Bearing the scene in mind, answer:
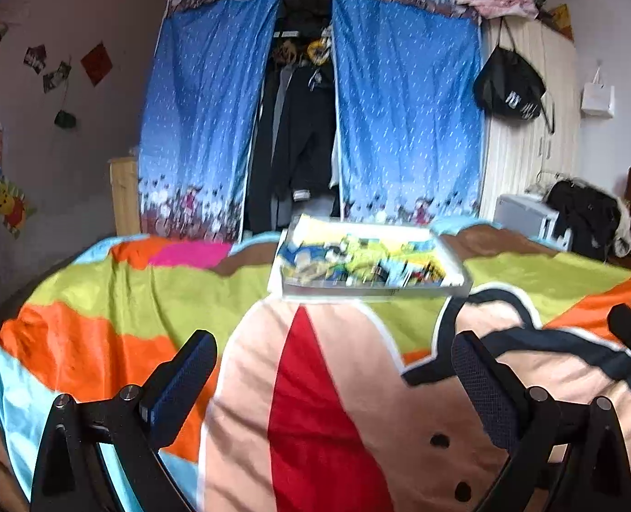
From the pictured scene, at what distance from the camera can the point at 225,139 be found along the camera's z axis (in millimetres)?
1086

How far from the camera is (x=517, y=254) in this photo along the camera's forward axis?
1.874 feet

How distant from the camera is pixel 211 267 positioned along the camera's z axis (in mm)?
608

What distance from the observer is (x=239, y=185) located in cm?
116.6

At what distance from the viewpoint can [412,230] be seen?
66.6cm

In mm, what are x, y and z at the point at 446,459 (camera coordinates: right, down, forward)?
(139, 224, 221)

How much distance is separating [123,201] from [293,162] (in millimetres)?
1115

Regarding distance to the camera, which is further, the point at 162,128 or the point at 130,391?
the point at 162,128

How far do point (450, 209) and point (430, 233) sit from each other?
54.1 centimetres

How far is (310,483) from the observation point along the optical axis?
21.4cm

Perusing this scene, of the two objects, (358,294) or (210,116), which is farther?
(210,116)

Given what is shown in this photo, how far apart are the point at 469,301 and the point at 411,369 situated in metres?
0.18

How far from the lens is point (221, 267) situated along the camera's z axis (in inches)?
23.96

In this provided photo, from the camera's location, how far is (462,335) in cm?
9.6

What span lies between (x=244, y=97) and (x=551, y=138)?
59.85 inches

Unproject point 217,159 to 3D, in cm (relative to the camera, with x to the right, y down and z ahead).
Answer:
(-43.1, -41.9, 112.3)

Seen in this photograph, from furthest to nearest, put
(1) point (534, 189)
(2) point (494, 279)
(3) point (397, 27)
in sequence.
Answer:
(1) point (534, 189), (3) point (397, 27), (2) point (494, 279)

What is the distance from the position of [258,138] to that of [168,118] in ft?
1.58

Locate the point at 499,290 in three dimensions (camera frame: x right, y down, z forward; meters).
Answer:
(0.374, 0.072, 0.480)

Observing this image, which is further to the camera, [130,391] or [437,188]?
[437,188]

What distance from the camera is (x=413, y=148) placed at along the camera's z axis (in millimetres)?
1075

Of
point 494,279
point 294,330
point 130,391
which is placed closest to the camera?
point 130,391

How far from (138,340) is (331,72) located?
1.24 metres
